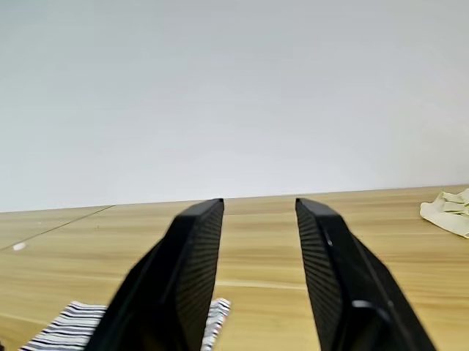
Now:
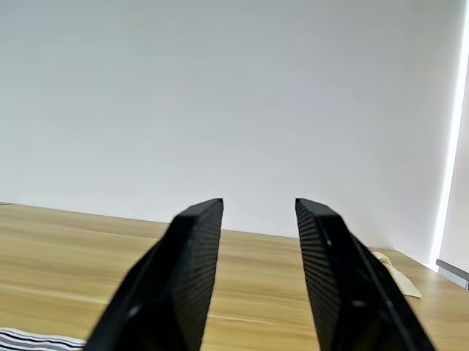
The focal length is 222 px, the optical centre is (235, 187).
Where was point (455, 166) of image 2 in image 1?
out of view
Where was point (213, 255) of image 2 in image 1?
on the gripper
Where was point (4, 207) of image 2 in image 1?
[108, 210]
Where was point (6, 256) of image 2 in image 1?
[124, 256]
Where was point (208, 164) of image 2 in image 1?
[276, 130]
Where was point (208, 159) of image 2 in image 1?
[275, 124]
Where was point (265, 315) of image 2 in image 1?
hidden
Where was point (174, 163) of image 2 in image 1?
[240, 137]
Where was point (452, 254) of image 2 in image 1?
out of view
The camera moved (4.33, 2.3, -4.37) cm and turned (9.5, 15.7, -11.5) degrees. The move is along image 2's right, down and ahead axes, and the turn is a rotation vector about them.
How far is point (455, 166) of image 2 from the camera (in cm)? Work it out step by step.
Same point in image 1: out of view, so can't triangulate
Depth by eye ~ 64.0 cm
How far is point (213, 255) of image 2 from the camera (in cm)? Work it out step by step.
Same point in image 1: it moves with the camera, so can't triangulate
Depth by eye ~ 8.3 cm
